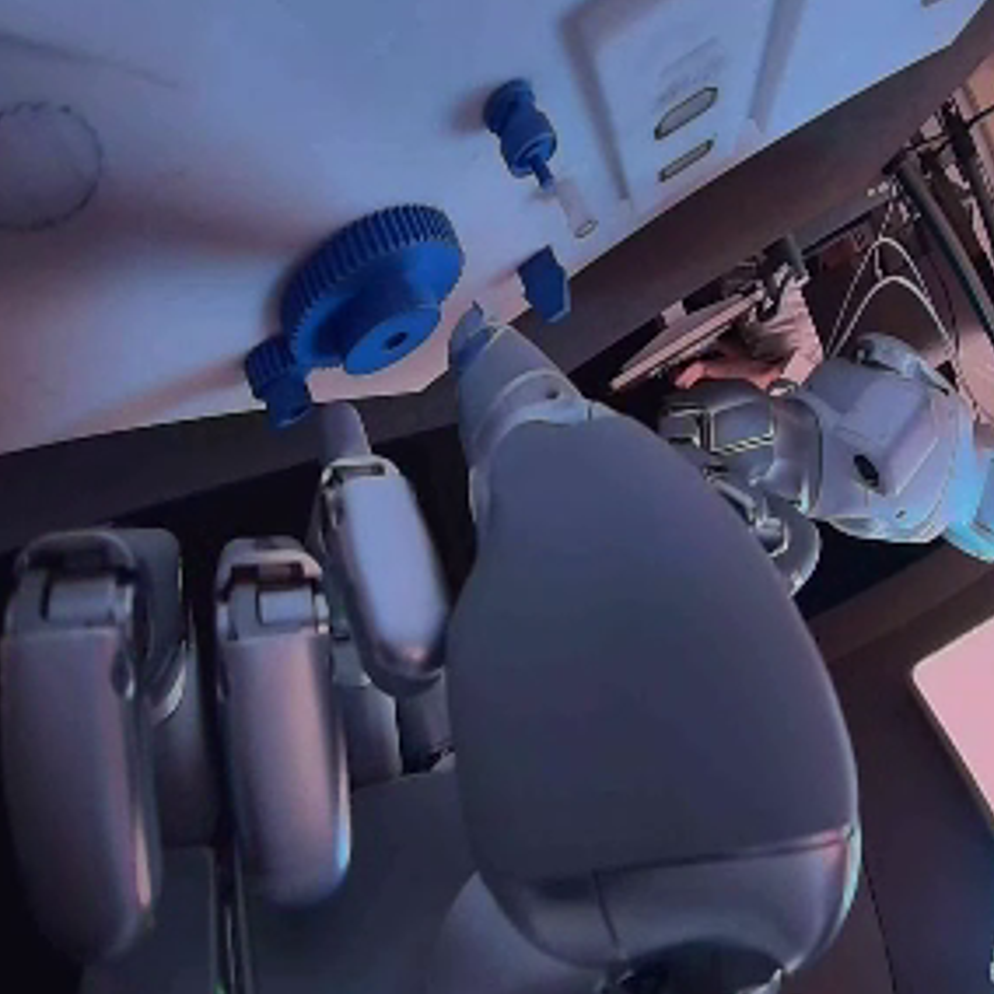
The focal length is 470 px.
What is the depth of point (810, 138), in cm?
21.8
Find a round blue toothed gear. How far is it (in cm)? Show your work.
Pixel: (372, 292)
Edges: (291, 350), (454, 234)
Span in the image = √((454 - 291)² + (350 - 234)²) = 200 px
True span ≈ 5.7 cm
Depth = focal length × true span / span in the image = 470 × 5.7 / 200 = 13.4 cm
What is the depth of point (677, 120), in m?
0.133
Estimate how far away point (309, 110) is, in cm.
7.8
